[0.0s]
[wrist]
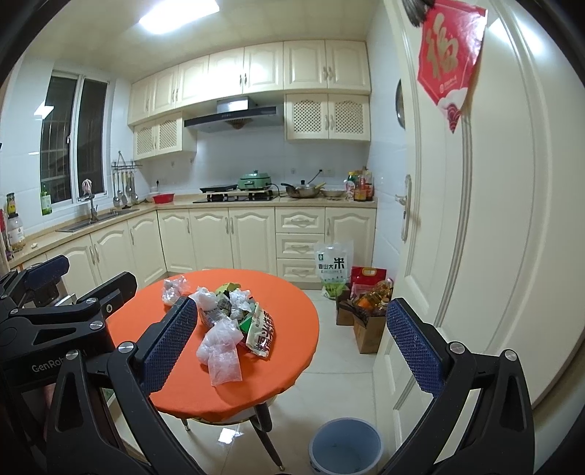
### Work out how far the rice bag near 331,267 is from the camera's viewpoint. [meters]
Roughly 1.79 m from the viewpoint.

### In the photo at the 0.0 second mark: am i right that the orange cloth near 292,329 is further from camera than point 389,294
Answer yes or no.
no

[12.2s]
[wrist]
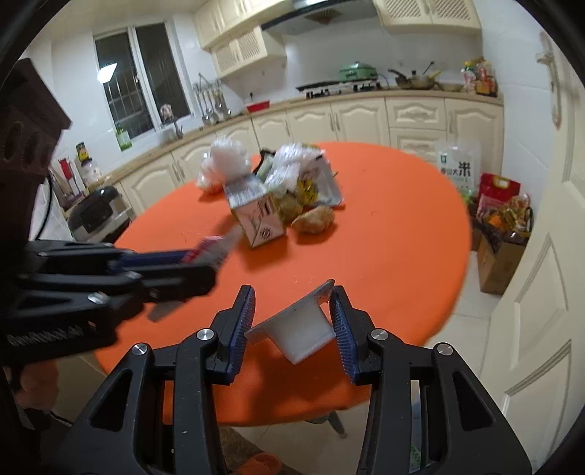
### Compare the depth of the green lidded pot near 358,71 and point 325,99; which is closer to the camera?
The green lidded pot near 358,71, by the look of it.

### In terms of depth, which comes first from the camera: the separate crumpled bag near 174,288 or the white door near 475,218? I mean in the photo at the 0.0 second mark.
Should be the white door.

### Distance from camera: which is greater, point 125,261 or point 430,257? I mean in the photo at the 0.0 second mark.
point 125,261

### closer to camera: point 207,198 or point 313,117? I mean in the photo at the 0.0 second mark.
Point 313,117 is closest.

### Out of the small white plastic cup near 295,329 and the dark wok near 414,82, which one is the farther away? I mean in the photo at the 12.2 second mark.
The dark wok, it's more distant.

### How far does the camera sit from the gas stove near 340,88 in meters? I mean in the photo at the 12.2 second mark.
1.52 m from the camera.

